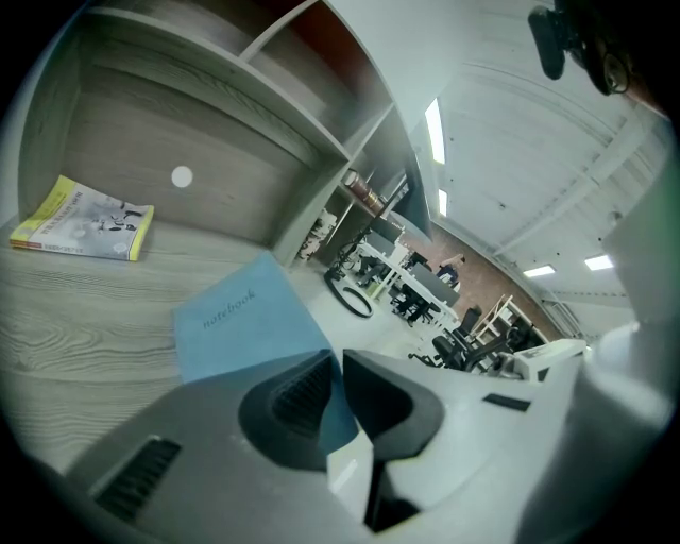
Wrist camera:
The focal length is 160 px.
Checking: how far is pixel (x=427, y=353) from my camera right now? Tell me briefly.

The z-distance from the camera to pixel (x=427, y=353) is 2.248 m.

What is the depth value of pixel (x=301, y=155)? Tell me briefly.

The camera is separated from pixel (x=301, y=155) by 0.371 m.

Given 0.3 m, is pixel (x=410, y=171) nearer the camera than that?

No

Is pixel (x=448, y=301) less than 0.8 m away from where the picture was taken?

No

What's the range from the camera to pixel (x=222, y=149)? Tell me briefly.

The image puts pixel (x=222, y=149) at a depth of 0.258 m.

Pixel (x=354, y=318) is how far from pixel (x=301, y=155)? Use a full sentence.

A straight line from pixel (x=301, y=155) to pixel (x=354, y=318) would be 0.467 m long.

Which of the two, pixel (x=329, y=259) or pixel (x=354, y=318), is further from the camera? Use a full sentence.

Comparing pixel (x=329, y=259) with pixel (x=354, y=318), the object at greater depth is pixel (x=329, y=259).

